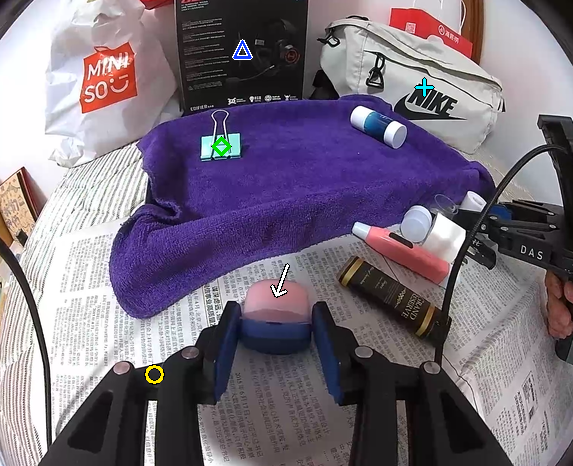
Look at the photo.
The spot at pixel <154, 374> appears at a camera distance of 61 mm.
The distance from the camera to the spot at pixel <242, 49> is 284 mm.
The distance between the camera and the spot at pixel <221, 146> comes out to 223 mm.
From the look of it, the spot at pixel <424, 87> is 284 mm from the camera.
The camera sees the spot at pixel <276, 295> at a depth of 110 mm.
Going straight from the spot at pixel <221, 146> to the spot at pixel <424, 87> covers 342 mm.
